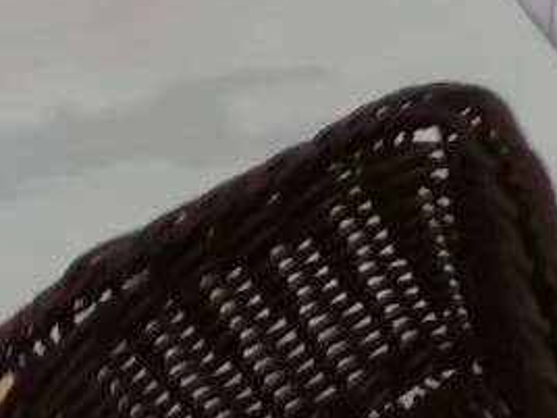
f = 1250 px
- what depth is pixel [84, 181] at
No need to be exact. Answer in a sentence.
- Seen from the camera, pixel [84, 181] lies at a depth of 62 cm.
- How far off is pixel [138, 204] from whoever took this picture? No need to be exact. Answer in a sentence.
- The distance from the camera to pixel [138, 204] comes out to 60 cm.
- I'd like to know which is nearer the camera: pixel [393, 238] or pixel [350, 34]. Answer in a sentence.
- Of pixel [393, 238] and pixel [350, 34], nearest the camera position is pixel [393, 238].
